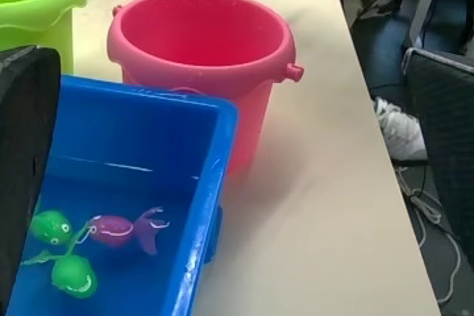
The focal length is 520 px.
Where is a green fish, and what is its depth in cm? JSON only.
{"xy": [52, 229], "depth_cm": 26.0}
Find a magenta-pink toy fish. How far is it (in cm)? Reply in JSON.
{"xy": [113, 231], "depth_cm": 26.4}
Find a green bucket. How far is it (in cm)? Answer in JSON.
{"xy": [25, 12], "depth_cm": 32.3}
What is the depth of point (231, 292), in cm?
26.3
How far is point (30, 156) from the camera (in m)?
0.081
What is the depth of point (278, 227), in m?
0.307
